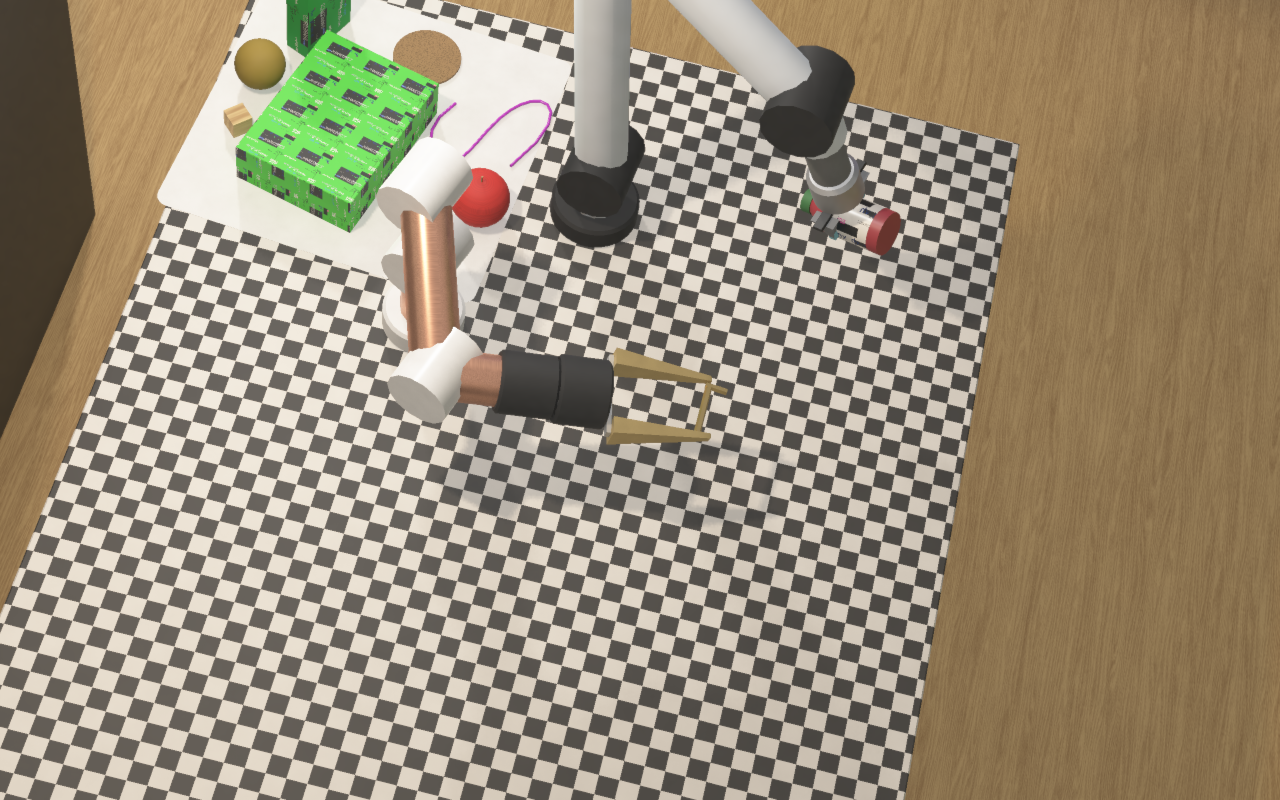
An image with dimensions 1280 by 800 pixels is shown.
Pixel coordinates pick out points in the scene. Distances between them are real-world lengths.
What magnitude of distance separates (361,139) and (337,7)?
22.5cm

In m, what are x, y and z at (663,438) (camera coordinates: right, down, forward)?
(0.027, 0.044, 2.824)

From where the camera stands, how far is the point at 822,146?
2.768 meters

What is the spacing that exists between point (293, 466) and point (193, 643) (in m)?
0.257

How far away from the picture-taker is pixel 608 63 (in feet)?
9.418

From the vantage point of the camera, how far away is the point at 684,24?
4326mm

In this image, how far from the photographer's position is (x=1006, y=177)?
327.9cm

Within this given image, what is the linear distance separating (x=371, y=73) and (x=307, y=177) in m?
0.185

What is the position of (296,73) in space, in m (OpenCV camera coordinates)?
(-0.442, -0.420, 3.151)

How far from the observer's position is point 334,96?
10.299 feet

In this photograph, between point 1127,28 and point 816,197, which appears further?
point 1127,28

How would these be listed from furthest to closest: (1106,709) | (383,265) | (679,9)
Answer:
(1106,709) → (383,265) → (679,9)

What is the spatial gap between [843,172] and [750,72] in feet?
0.684

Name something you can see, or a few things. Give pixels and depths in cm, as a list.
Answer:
- hex key (705, 401): 285.5 cm
- ball (260, 64): 315.8 cm

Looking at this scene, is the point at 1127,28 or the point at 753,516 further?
the point at 1127,28

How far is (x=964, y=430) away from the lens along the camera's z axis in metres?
3.066

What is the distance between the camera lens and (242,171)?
3.119m

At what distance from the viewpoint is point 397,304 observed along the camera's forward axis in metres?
3.024
